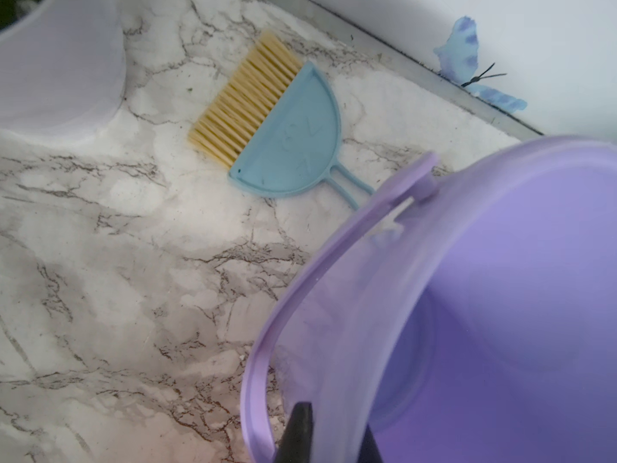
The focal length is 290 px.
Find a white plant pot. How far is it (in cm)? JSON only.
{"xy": [36, 80], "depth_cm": 12.4}
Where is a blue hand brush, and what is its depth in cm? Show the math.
Location: (266, 129)
Opposite edges: (224, 87), (362, 190)
Apparent size = sqrt((362 - 224)^2 + (190 - 87)^2) = 172 px
Physical size ≈ 13.9 cm
Distance = focal length * physical size / apparent size = 290 * 13.9 / 172 = 23.4 cm
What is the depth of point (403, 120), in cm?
28.5
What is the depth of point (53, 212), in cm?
19.9
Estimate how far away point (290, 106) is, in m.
0.245
